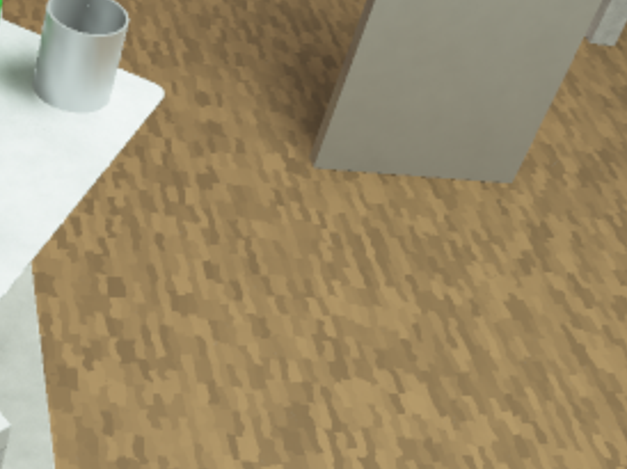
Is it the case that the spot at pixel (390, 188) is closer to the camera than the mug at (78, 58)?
No.
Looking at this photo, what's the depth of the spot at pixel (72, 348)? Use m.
2.29 m.
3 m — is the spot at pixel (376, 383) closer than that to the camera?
Yes.
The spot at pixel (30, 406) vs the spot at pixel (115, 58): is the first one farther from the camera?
No.
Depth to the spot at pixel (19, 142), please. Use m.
1.37 m.
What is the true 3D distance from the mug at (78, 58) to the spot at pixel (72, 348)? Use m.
0.99 m.
